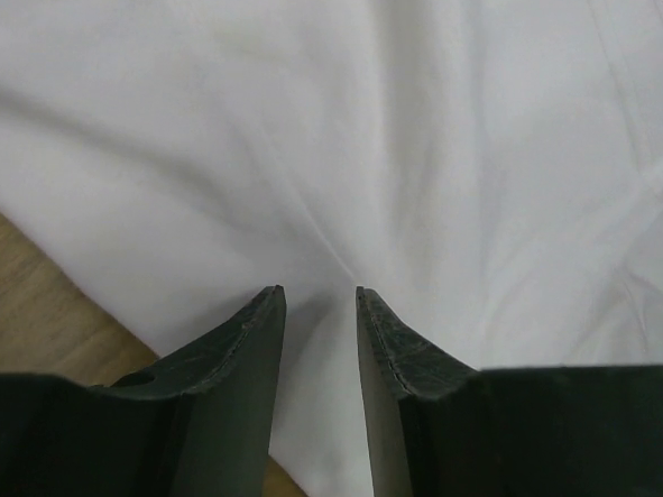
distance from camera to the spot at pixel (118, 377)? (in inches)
5.7 inches

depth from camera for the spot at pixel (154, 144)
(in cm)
14.2 centimeters

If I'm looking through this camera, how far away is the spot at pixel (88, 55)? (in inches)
5.2 inches

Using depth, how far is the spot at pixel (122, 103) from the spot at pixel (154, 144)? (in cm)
1.5 centimeters

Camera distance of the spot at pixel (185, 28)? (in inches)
5.5 inches

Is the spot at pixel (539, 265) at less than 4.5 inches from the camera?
no

